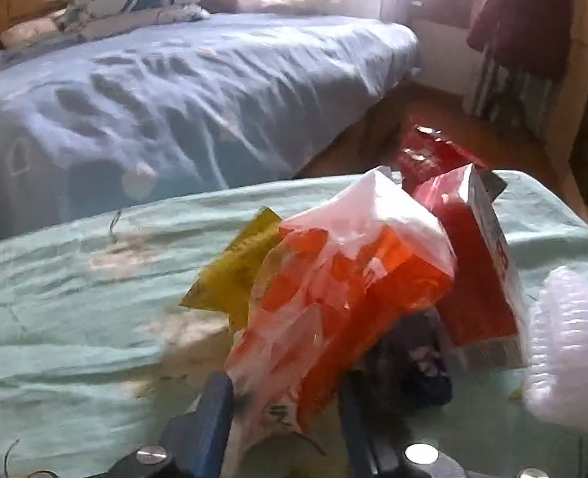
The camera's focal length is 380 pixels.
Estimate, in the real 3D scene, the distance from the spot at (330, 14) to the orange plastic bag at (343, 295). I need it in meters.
about 1.993 m

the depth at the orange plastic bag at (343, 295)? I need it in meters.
about 0.102 m

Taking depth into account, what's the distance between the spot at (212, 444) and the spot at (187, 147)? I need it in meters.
about 0.365 m

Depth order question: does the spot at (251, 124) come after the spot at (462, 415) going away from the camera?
yes

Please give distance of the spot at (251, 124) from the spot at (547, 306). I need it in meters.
about 0.433 m

